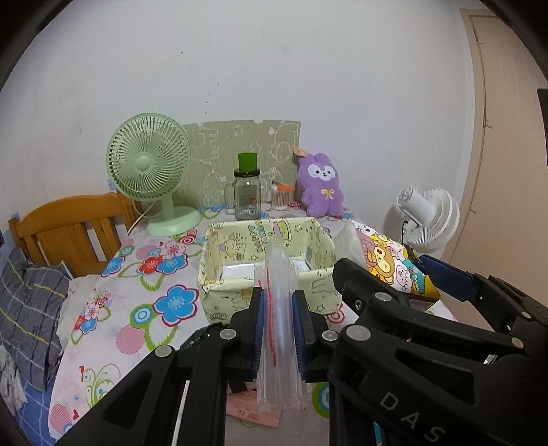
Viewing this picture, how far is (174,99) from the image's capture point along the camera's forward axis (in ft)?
1.586

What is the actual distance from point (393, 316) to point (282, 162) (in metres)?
0.665

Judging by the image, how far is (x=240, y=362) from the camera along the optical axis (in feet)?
0.205

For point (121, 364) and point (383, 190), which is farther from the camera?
point (383, 190)

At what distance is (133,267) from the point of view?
0.390 meters

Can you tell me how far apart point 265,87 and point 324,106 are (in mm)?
204

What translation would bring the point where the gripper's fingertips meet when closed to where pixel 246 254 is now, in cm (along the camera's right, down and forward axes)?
(-5.5, -0.7, 25.7)

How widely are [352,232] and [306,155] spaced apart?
0.590m

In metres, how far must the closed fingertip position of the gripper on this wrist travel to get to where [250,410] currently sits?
0.161

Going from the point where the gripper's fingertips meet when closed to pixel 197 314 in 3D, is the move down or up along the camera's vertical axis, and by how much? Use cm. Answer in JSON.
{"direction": "down", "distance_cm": 8.3}

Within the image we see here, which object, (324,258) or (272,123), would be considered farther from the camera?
(272,123)

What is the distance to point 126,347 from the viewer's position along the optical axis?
0.745 feet

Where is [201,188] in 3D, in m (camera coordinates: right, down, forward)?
(-0.246, -0.168, 0.654)

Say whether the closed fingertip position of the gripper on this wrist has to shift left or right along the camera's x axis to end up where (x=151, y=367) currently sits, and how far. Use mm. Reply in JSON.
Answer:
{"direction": "left", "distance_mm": 39}

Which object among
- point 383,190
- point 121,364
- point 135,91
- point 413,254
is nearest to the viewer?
point 413,254

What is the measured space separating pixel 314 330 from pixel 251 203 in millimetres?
508

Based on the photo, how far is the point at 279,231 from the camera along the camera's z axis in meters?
0.380

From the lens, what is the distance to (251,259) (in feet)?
1.294

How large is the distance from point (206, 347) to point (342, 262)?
80mm

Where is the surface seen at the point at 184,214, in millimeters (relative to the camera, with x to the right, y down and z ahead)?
(-271, -75, 579)

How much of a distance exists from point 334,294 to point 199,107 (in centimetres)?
62.0

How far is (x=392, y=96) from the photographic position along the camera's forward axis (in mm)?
590

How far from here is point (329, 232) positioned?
0.543 metres

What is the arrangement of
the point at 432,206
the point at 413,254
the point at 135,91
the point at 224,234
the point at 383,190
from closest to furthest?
the point at 413,254 < the point at 224,234 < the point at 135,91 < the point at 432,206 < the point at 383,190

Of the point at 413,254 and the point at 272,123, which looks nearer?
the point at 413,254

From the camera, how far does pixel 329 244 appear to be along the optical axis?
0.313m

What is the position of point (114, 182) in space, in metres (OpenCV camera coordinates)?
(-0.389, -0.138, 0.383)
